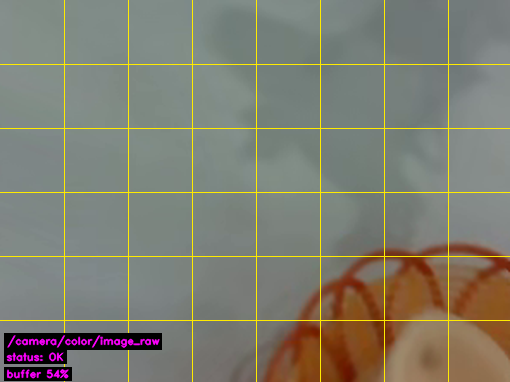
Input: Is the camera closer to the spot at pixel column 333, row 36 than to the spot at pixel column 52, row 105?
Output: No
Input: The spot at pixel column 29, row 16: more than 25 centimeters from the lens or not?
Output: Yes
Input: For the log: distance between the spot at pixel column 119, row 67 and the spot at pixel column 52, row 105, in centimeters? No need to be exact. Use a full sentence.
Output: distance from the spot at pixel column 119, row 67 to the spot at pixel column 52, row 105 is roughly 5 centimeters
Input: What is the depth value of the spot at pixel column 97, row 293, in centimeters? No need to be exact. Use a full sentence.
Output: The spot at pixel column 97, row 293 lies at roughly 40 centimeters from the camera.
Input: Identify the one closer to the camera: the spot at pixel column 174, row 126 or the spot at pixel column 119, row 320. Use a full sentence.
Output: Comparing the spot at pixel column 174, row 126 and the spot at pixel column 119, row 320, the smaller distance from the camera belongs to the spot at pixel column 119, row 320.
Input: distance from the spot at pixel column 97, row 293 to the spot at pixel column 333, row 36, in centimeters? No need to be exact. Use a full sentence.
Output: The distance from the spot at pixel column 97, row 293 to the spot at pixel column 333, row 36 is 24 centimeters.
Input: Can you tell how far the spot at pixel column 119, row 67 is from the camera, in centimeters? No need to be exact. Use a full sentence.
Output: The z-distance from the camera to the spot at pixel column 119, row 67 is 51 centimeters.
